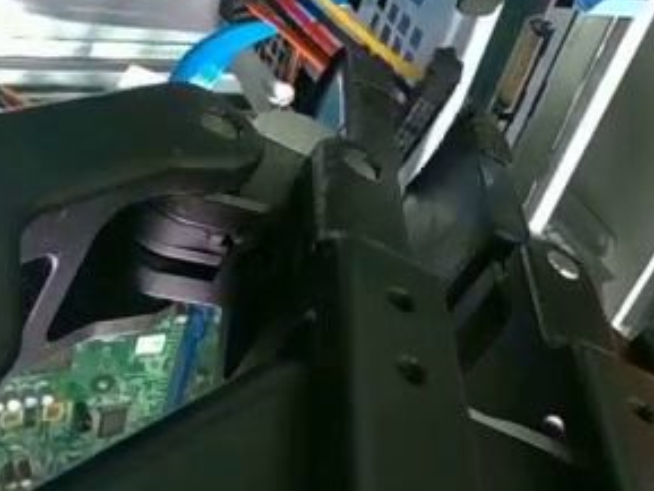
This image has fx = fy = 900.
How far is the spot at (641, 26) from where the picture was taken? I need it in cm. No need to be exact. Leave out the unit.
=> 21
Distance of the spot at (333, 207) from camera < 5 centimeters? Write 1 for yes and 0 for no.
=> 0
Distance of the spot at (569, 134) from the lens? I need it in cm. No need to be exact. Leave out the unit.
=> 23
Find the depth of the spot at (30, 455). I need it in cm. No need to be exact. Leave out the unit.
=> 45
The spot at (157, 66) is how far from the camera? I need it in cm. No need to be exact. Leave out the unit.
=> 34
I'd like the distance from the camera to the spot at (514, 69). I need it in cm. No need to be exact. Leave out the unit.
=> 21
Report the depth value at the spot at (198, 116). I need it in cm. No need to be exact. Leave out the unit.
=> 11
